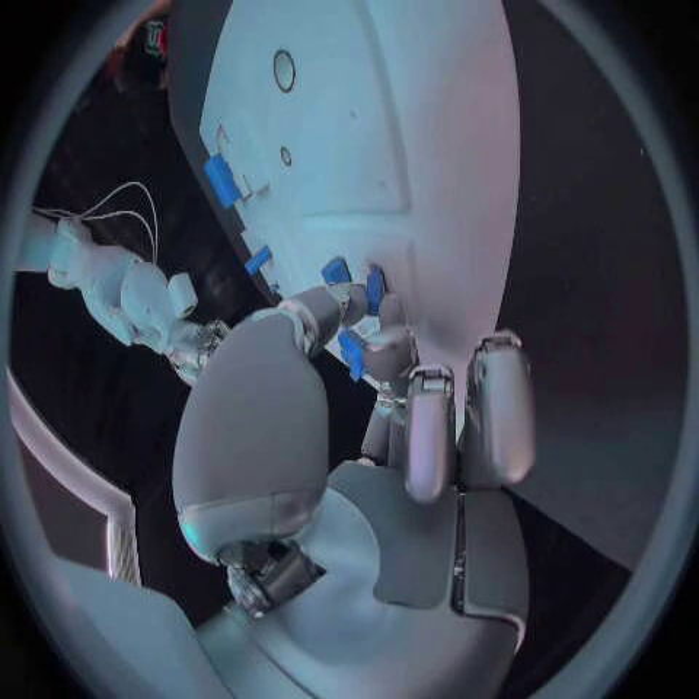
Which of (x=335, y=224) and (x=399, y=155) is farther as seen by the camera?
(x=335, y=224)

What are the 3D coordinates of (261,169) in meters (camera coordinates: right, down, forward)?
(-0.093, -0.148, 0.154)

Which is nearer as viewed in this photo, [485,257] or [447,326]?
[485,257]

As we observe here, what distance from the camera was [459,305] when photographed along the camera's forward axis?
112 millimetres

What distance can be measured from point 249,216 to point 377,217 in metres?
0.24

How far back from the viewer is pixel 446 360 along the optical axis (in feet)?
0.51

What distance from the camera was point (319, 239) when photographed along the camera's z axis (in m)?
0.17

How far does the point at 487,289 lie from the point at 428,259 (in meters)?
0.04

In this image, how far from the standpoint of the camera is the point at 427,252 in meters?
0.10

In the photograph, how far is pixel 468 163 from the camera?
0.197ft

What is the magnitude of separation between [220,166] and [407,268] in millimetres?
265

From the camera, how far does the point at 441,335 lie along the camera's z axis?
5.53 inches

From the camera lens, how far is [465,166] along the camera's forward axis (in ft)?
0.20

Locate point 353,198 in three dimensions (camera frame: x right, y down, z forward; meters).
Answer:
(0.000, -0.080, 0.115)

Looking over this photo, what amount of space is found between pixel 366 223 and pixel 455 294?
0.07 m

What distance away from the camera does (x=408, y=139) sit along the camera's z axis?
0.07 metres

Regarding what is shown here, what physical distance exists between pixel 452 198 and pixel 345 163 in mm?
66

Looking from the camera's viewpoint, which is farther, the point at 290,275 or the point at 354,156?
the point at 290,275

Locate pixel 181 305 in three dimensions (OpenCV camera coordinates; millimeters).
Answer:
(-260, -56, 227)

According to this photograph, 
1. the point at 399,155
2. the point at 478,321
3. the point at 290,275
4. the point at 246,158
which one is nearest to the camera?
the point at 399,155

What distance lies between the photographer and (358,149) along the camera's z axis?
0.09 m

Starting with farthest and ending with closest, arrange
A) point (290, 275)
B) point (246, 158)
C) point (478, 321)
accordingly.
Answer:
point (290, 275), point (246, 158), point (478, 321)

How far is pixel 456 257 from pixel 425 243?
0.02m
